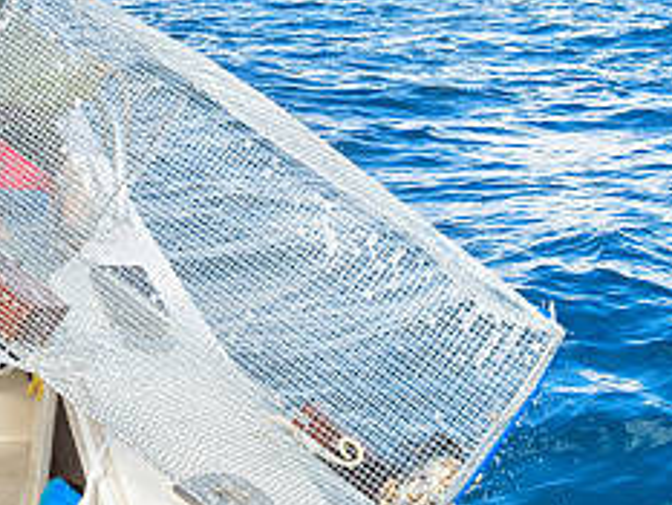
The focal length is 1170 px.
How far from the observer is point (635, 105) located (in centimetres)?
1254

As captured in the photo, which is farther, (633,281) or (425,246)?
(633,281)

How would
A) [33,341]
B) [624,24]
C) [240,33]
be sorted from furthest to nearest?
[624,24], [240,33], [33,341]

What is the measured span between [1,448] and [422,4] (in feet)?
90.0

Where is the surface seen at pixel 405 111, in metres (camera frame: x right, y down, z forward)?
(0.67, -1.41, 11.86)

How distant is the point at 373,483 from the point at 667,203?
23.8 ft

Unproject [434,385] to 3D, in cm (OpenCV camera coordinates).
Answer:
(13, 18, 166)

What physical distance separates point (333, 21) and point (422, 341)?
21441 millimetres

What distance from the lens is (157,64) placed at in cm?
170

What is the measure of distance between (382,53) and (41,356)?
15.8 metres

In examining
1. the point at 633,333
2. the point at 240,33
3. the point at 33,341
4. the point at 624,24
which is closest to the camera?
the point at 33,341

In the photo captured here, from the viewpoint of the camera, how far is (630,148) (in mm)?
10371

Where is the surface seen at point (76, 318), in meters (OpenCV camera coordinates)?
(-0.36, 0.09, 1.61)

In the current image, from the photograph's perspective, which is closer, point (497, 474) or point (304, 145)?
point (304, 145)

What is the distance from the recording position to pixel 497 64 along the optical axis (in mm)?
15918

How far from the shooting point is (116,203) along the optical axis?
168 centimetres

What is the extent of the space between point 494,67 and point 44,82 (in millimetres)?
14355

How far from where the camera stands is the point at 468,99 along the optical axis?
1272 cm

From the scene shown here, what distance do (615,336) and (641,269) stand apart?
1061 millimetres

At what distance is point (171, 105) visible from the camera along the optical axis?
5.59ft

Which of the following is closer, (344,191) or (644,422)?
(344,191)

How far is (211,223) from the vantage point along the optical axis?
178cm

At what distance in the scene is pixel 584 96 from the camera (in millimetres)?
13270
